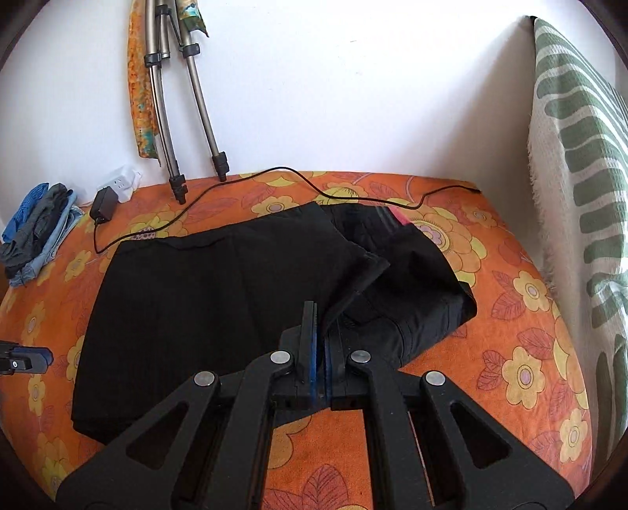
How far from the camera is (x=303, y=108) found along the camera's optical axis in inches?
13.68

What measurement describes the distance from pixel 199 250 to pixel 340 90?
313 mm

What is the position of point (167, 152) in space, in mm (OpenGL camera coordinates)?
(-229, 148, -303)

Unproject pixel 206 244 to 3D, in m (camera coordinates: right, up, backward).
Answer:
(-0.124, 0.005, -0.258)

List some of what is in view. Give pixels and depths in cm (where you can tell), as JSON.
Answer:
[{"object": "striped cushion", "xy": [581, 157]}, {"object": "pants", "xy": [203, 298], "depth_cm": 20.9}, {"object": "bed", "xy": [510, 353], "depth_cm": 16.3}]

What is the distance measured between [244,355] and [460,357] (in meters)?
0.18

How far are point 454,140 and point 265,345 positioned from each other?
44.7 cm

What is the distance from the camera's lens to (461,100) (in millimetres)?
307

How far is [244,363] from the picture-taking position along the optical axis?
16.4 centimetres

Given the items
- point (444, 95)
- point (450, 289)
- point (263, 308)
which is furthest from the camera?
point (444, 95)

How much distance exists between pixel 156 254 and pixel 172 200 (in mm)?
170

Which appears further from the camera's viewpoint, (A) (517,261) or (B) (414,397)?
(A) (517,261)

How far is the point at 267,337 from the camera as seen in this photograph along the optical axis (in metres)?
0.18

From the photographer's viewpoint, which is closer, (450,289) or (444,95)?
(450,289)

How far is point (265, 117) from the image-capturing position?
357mm

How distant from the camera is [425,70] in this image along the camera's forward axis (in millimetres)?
283

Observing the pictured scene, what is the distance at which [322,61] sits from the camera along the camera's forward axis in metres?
0.29

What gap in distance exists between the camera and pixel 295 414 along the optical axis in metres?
0.14
